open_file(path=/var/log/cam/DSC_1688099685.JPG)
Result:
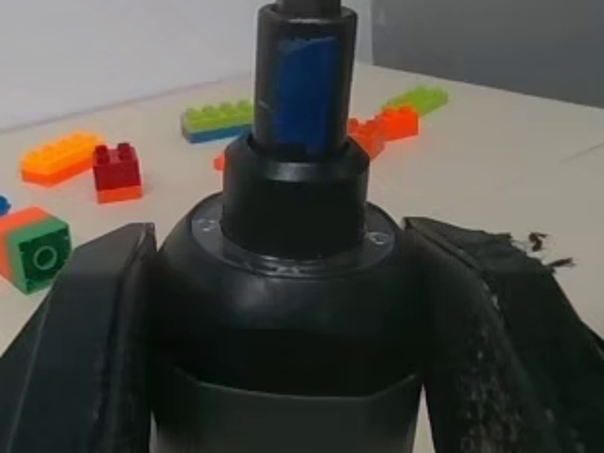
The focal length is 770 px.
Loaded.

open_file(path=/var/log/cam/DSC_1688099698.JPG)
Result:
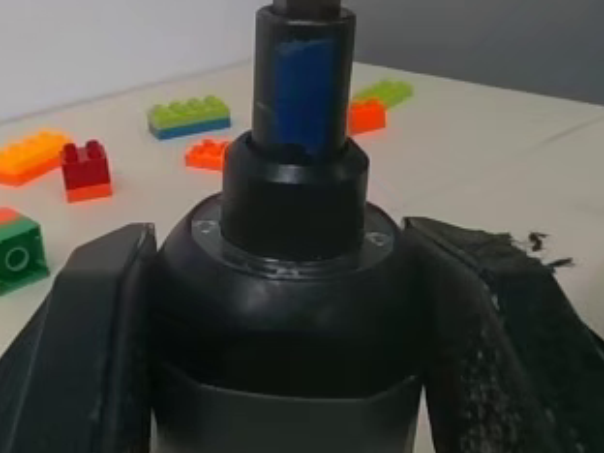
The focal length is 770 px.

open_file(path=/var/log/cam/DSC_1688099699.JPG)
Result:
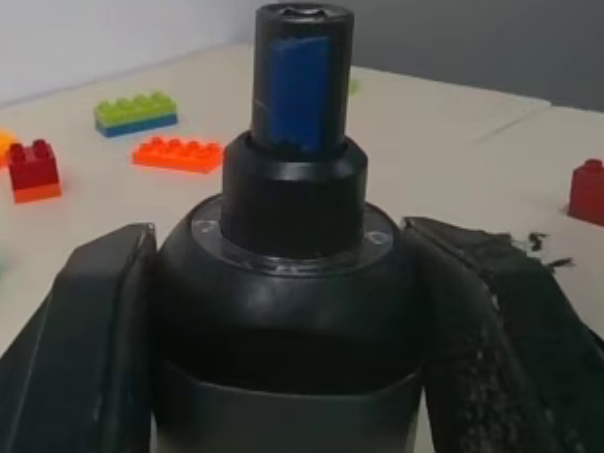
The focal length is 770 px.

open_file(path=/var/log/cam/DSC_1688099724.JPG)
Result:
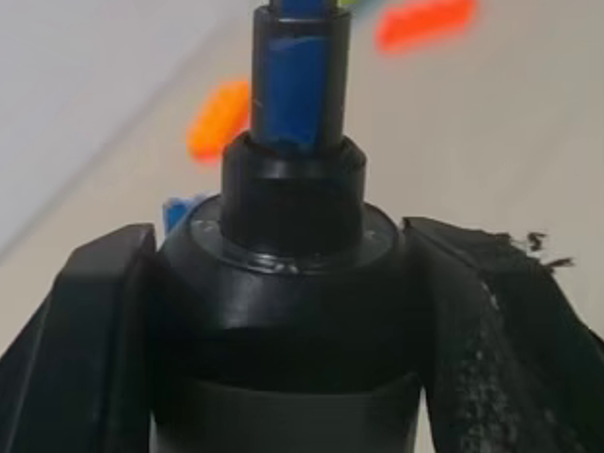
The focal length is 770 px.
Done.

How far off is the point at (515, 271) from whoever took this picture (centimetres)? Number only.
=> 7.9
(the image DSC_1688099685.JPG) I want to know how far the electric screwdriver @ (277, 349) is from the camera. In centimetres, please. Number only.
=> 8.0
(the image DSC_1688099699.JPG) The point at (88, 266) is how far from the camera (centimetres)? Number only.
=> 8.0
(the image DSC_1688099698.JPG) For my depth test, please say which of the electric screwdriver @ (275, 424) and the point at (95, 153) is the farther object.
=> point at (95, 153)
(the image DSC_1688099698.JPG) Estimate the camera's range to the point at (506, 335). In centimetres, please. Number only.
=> 7.1
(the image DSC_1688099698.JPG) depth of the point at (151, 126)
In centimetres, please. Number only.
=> 61.9
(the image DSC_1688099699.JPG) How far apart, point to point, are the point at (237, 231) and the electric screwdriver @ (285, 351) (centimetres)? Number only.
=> 1.5
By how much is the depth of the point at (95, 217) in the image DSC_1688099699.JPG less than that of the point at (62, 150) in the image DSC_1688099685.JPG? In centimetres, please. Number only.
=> 10.5
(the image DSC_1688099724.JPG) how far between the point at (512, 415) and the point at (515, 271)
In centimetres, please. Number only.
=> 1.5
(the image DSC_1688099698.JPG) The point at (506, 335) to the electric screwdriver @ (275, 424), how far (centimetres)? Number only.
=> 2.6
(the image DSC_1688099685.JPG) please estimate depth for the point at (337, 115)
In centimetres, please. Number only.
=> 8.2
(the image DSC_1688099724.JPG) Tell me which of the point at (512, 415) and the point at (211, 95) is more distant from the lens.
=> point at (211, 95)
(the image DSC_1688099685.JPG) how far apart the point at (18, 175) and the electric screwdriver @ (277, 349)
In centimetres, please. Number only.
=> 53.1
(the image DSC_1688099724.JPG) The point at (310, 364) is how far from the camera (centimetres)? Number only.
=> 8.2
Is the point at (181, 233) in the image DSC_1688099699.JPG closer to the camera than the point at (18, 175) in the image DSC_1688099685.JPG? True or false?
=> true
